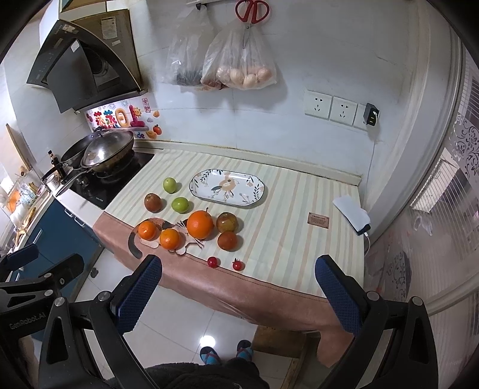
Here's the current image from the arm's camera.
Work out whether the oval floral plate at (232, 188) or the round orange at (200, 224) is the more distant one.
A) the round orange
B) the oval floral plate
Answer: B
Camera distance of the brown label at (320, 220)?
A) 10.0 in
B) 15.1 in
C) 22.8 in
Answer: C
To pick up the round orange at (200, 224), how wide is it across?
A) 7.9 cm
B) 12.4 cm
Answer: A
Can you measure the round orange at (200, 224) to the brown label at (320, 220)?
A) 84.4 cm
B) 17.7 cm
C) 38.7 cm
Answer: C
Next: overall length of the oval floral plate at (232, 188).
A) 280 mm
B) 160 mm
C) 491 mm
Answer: A
